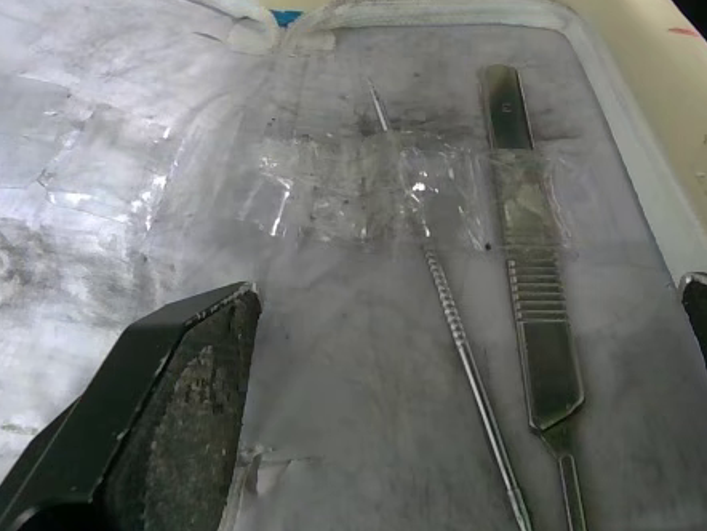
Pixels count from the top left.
### How much farther off is pixel (138, 48) than pixel (341, 210)?
~3.3 centimetres

### Now find how far pixel (472, 215) is from pixel (138, 48).
~9.1 centimetres

### Not the pixel distance, the real one: how far is pixel (523, 218) from pixel (317, 107)?
~5.3 centimetres

